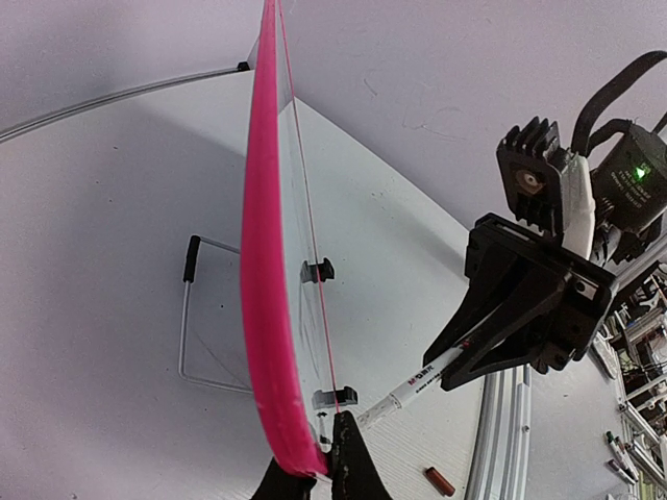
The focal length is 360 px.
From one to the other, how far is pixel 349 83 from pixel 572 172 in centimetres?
70.6

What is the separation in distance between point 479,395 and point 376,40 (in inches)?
27.58

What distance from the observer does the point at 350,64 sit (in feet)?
2.381

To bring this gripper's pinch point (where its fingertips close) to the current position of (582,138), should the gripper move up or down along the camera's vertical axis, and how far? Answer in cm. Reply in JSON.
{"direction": "up", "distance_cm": 10.1}

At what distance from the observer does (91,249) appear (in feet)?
0.998

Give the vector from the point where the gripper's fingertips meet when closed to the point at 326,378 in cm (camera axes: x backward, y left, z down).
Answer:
(-25.4, -0.2, 8.7)

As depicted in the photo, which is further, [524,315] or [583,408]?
[583,408]

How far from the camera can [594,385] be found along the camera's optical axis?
2.026 ft

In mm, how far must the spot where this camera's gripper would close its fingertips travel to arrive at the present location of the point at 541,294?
135

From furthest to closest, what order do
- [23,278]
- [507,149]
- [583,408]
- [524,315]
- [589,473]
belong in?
[583,408], [589,473], [23,278], [524,315], [507,149]

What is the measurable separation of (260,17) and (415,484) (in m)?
0.922

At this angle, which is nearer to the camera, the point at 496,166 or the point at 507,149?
the point at 507,149

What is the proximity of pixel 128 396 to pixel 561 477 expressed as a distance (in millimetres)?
606

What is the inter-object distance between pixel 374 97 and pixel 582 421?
0.815 m

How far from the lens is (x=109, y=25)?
392 millimetres

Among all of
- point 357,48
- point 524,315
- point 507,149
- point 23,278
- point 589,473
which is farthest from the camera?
point 357,48

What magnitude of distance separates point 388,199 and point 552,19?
19.75 inches

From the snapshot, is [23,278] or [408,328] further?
[408,328]

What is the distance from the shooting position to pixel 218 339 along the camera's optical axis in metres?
0.320

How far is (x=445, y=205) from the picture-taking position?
796mm

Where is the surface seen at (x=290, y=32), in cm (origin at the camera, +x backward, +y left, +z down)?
(-74.1, 8.2, -50.2)

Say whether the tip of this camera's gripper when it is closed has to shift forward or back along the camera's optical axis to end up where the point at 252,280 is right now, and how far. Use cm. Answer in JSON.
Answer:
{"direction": "back", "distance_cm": 4.9}

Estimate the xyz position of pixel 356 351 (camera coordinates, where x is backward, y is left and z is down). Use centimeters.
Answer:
(-39.1, -3.7, 12.3)

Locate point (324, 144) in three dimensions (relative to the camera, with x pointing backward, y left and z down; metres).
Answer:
(-0.677, 0.000, -0.195)

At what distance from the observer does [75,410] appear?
0.687 ft

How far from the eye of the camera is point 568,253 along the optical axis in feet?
0.569

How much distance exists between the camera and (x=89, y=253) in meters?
0.301
